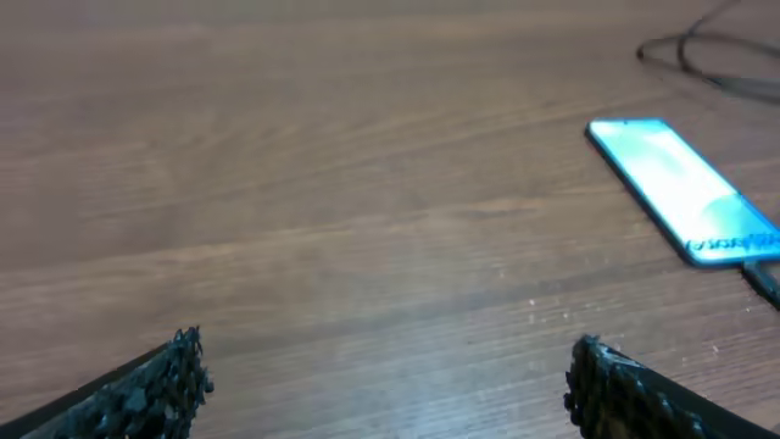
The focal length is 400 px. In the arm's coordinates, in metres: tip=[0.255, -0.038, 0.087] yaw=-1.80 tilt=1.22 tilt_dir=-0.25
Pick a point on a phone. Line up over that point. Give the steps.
Phone: at (719, 232)
Where the gripper would land: below the image
Error right in the image ≈ 0.227 m
Error up in the image ≈ 0.134 m
Image right, in the arm's axes = (cos(yaw), sin(yaw)) = (cos(-1.80), sin(-1.80)) = (-0.227, -0.974)
Image up, in the arm's axes = (-sin(yaw), cos(yaw)) = (0.974, -0.227)
Move = error right × image right + error up × image up = 0.227 × (-0.227, -0.974) + 0.134 × (0.974, -0.227) = (0.079, -0.252) m
Goal = tip + move = (0.255, -0.038) + (0.079, -0.252) = (0.334, -0.290) m
Distance to move = √(0.079² + (-0.252)²) = 0.264 m
Lined up already (within 0.02 m)? 0.264 ≥ 0.02, so no
